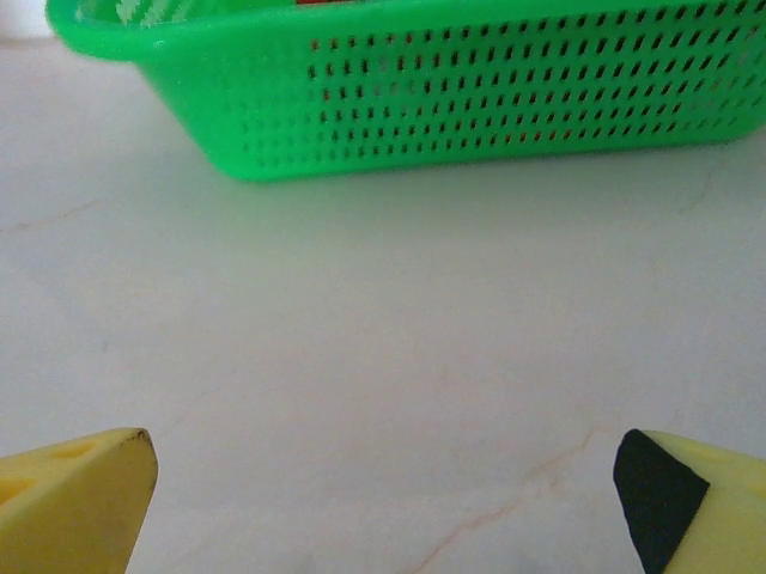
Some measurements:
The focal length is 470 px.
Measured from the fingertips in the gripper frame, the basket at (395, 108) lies 4 mm right, 50 mm up and 147 mm forward.
